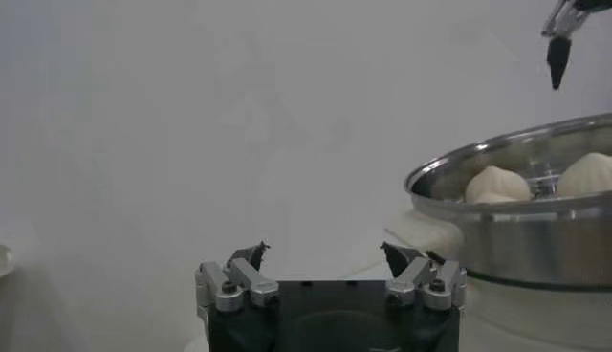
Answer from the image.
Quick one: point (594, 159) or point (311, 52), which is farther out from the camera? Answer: point (311, 52)
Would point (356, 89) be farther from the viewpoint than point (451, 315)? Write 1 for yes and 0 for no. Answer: 1
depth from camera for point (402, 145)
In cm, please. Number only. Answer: 66.1
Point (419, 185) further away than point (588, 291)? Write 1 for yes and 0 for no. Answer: 1
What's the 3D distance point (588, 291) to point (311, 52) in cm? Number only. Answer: 52.6
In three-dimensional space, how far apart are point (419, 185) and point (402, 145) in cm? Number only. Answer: 28.0
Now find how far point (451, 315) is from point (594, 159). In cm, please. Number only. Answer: 31.8
